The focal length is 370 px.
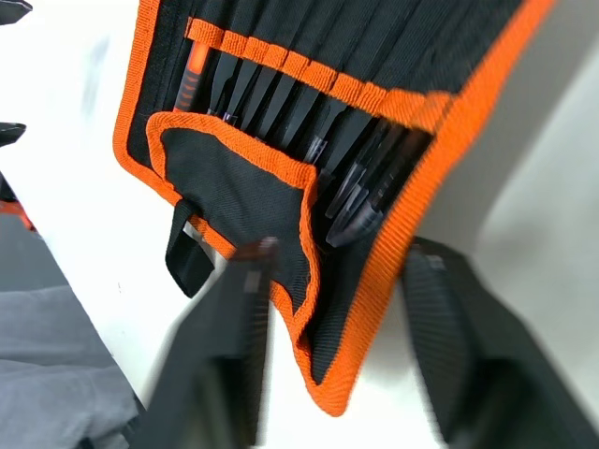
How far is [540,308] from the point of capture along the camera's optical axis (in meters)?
0.105

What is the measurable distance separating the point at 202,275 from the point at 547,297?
0.471ft

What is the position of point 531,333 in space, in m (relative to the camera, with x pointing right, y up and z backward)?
(0.041, -0.020, -0.065)

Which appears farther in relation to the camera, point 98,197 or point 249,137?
point 98,197

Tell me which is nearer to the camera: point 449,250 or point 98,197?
point 449,250

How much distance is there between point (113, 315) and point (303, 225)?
21.4 centimetres

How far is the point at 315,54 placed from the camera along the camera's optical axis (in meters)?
0.128

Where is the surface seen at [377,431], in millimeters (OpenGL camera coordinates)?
(29, -78, -137)

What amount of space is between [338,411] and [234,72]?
13.6 centimetres

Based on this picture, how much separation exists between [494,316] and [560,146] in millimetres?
64

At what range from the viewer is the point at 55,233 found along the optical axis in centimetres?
35.2

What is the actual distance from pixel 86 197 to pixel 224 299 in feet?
0.965

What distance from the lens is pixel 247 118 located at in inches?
6.07

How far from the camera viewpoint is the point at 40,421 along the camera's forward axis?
480 millimetres

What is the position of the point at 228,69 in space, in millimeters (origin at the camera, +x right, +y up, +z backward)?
(-31, 67, -159)

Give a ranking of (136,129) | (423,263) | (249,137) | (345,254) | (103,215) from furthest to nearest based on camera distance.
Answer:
(103,215), (136,129), (249,137), (345,254), (423,263)

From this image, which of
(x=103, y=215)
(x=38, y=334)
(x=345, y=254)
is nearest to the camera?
(x=345, y=254)

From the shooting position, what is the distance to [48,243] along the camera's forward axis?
1.190 feet

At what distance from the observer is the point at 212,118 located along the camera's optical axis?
0.547 ft

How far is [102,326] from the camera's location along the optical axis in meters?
0.284

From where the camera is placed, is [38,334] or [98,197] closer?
[98,197]

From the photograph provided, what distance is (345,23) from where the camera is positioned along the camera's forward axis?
120mm

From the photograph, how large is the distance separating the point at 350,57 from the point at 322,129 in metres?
0.025
